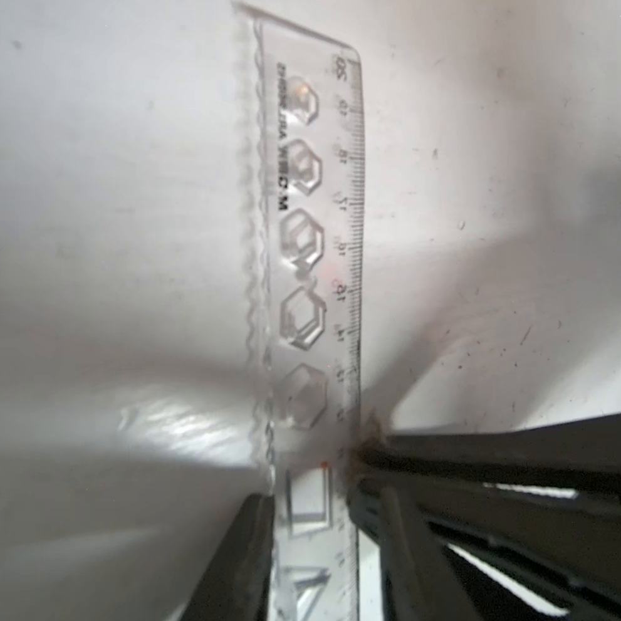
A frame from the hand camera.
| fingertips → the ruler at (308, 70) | 8.9 cm |
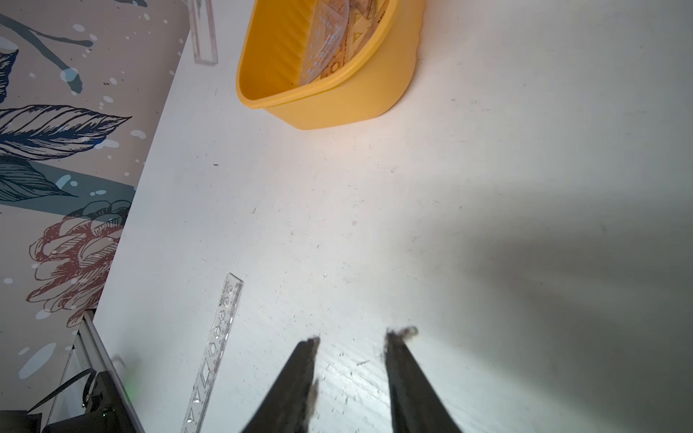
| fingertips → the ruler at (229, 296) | 20.9 cm |
